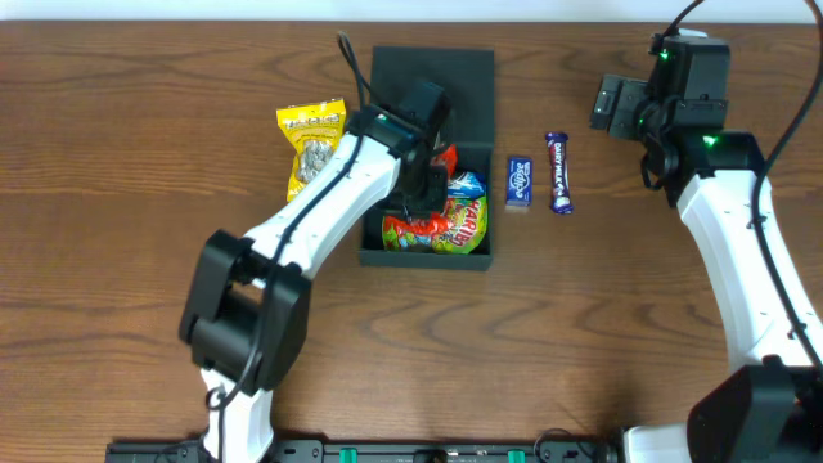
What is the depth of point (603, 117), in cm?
72.7
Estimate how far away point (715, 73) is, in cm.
54.8
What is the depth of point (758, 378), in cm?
40.1
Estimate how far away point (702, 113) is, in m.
0.56
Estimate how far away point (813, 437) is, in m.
0.44
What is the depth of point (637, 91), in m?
0.68
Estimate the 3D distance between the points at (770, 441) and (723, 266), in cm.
13.7
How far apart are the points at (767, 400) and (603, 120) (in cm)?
41.6
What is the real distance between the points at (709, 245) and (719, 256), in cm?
1.9
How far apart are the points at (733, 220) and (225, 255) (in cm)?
41.3
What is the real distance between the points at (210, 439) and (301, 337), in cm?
21.4
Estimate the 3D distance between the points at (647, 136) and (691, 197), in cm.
12.2
